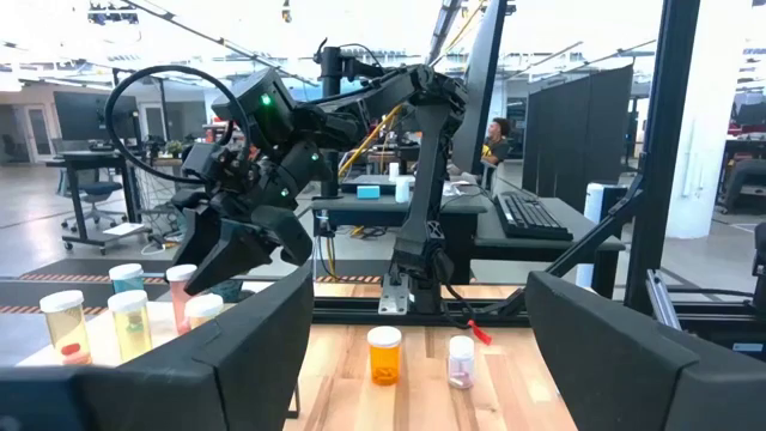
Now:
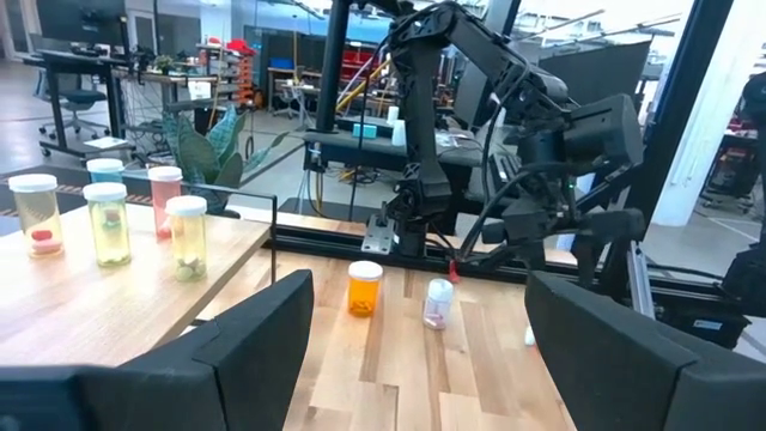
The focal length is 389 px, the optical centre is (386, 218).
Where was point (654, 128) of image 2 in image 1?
[646, 158]
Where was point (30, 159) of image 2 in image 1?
[54, 254]
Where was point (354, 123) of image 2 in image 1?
[358, 186]
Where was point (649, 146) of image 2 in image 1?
[645, 175]
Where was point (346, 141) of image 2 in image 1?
[351, 205]
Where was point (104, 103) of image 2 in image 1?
[120, 192]
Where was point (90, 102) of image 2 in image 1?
[107, 192]
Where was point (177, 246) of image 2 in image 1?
hidden
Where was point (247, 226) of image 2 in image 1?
hidden
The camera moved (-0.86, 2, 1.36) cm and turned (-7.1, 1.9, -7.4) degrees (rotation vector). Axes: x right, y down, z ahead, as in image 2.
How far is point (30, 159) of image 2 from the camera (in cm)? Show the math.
Match in image 1: (54, 254)
Lens distortion: small
With the camera's turn undone = (54, 254) rotated by (7.1, -1.9, 7.4) degrees = (31, 161)
Disparity in y = 161 - 159 = 2 px, too small to triangulate
Depth ≈ 328.9 cm
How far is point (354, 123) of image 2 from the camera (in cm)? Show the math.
Match in image 1: (358, 186)
Lens distortion: small
With the camera's turn undone = (358, 186) rotated by (7.1, -1.9, 7.4) degrees = (352, 132)
Disparity in y = 132 - 123 = 9 px, too small to triangulate
Depth ≈ 104.9 cm
